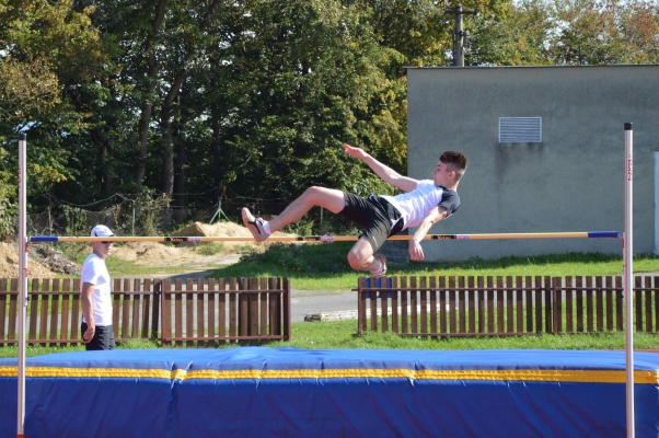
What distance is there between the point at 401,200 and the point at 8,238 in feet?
128

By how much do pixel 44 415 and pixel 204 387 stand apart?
56.9 inches

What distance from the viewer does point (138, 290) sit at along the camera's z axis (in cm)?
2133

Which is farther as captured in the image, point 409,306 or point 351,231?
point 351,231

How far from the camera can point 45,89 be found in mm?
49719

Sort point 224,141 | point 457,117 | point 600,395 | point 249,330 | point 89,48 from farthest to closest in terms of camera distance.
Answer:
point 224,141, point 89,48, point 457,117, point 249,330, point 600,395

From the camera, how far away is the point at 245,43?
62094 millimetres

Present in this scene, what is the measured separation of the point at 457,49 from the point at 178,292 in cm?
3199

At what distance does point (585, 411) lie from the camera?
11.3 metres

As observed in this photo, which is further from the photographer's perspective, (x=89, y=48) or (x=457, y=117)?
(x=89, y=48)

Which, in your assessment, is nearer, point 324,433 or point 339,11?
point 324,433

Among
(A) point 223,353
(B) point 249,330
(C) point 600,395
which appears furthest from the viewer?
(B) point 249,330

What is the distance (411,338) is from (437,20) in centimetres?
4463

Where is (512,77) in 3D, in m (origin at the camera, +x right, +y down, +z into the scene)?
(5.04, -3.90, 40.87)

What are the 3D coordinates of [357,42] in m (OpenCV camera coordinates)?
(1.12, -7.09, 59.56)

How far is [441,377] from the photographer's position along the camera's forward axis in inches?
458

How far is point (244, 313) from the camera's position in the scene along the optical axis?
69.8 feet

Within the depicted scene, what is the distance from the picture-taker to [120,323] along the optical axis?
23578mm

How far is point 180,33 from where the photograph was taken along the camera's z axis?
5844cm

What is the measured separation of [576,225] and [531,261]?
1.93 meters

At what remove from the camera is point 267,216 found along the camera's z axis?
6044 cm

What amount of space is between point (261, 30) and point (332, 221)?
28.5 feet

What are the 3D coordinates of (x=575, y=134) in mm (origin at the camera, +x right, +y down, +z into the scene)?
(6764, -2335, 40906)
